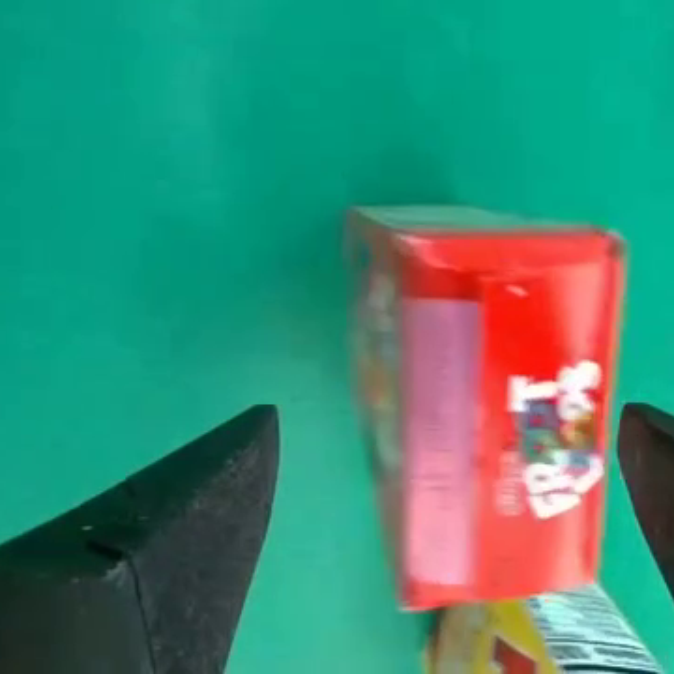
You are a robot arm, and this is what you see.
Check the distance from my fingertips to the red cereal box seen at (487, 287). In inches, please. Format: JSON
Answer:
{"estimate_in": 1.1}
